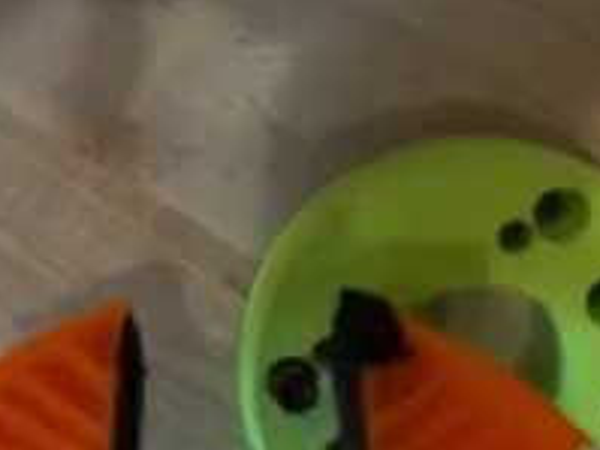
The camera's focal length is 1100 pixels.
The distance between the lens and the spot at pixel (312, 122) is 21.9 centimetres.
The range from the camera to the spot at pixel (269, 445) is 21.2 centimetres.
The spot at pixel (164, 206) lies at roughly 22.0 centimetres from the camera.
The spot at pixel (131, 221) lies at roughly 22.0 centimetres from the camera.
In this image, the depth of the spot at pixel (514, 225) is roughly 21.1 centimetres.
